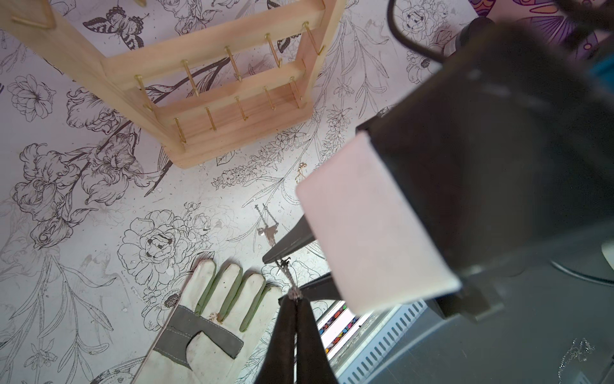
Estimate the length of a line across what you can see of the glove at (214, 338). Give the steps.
Real span ≈ 13.6 cm
Edges: (171, 314), (248, 357)
Span in pixels = √((248 - 171)² + (357 - 314)²) = 88 px
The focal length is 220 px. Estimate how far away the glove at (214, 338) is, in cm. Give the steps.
Depth = focal length · real span / span in pixels = 220 · 13.6 / 88 = 34.0 cm
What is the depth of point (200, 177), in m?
0.352
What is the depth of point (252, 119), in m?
0.358
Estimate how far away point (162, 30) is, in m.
0.352
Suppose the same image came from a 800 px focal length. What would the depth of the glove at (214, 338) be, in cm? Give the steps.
Depth = focal length · real span / span in pixels = 800 · 13.6 / 88 = 123.6 cm
